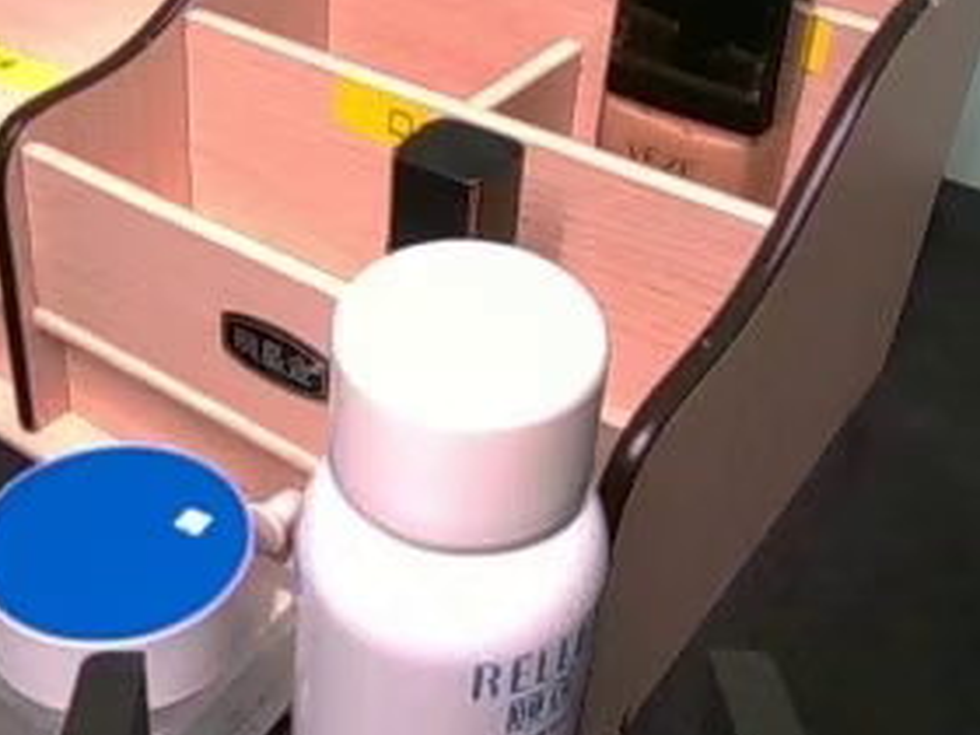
**Question:** check: width of the white cap @ (467, 344) < 13 millimeters? Answer yes or no.
**Answer:** No

**Question:** how far apart the blue-capped container @ (110, 547) and the white cap @ (467, 344)
Answer in mm.
**Answer:** 116 millimeters

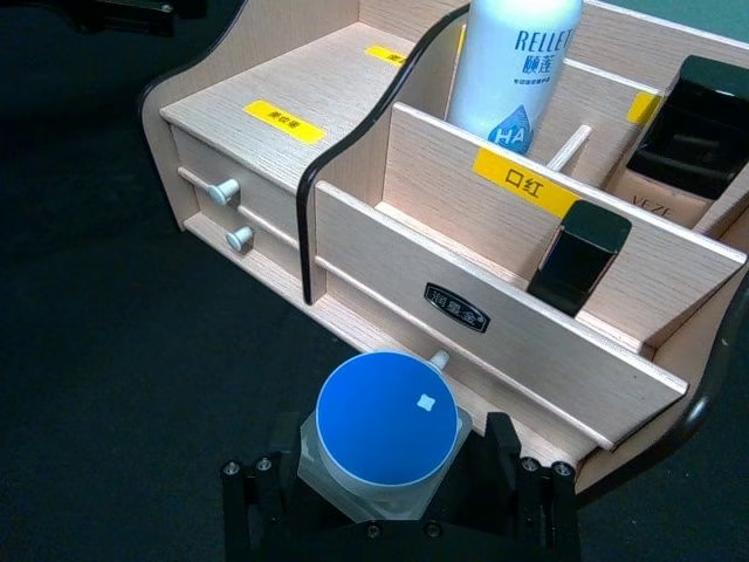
**Question:** check: width of the blue-capped container @ (386, 415) < 70 millimeters? Answer yes or no.
**Answer:** Yes

